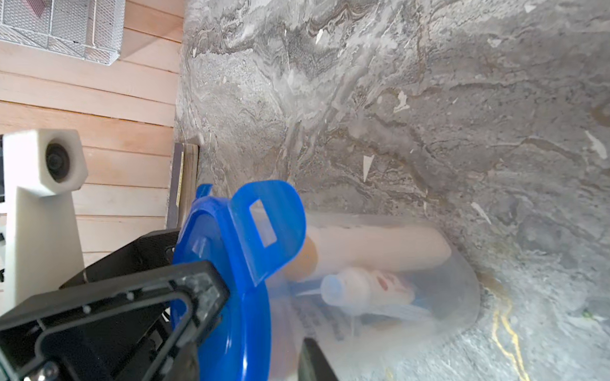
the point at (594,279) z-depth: 16.9 centimeters
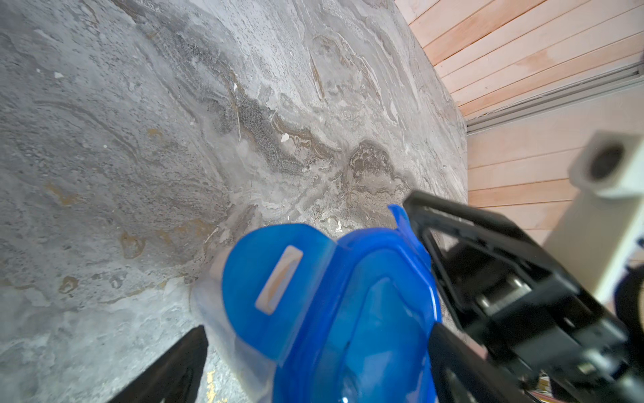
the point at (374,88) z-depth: 36.2 centimeters
